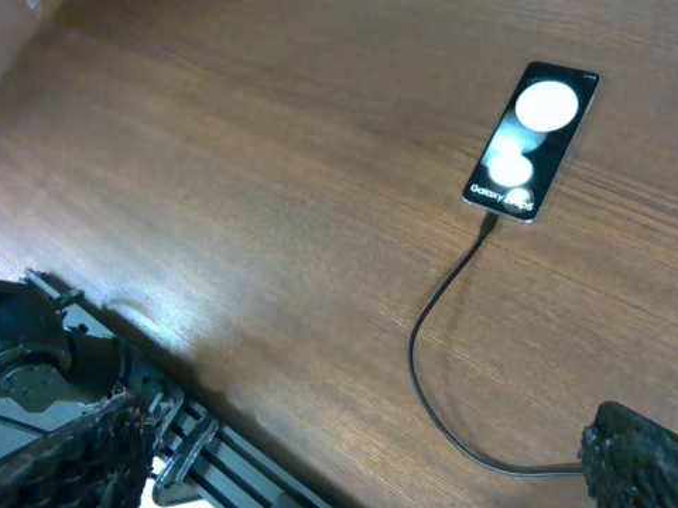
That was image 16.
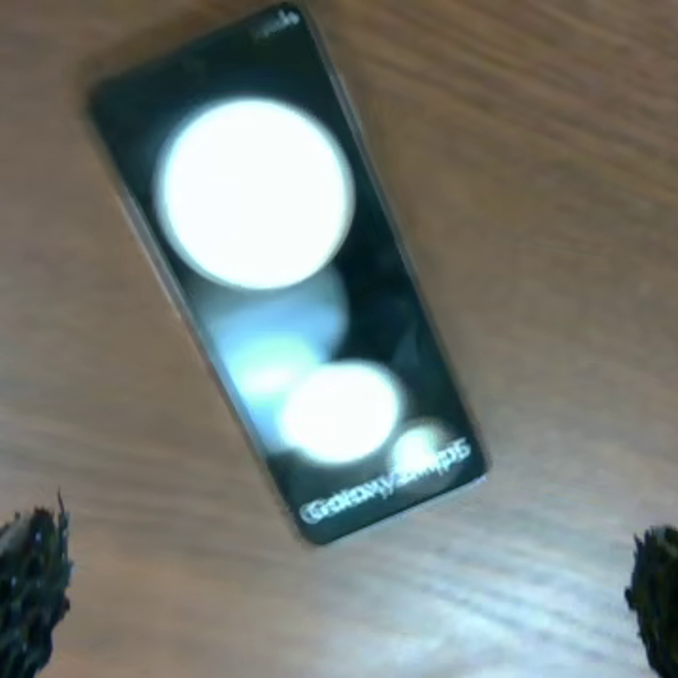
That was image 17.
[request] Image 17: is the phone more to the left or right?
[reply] left
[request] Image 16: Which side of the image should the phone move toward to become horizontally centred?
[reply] left
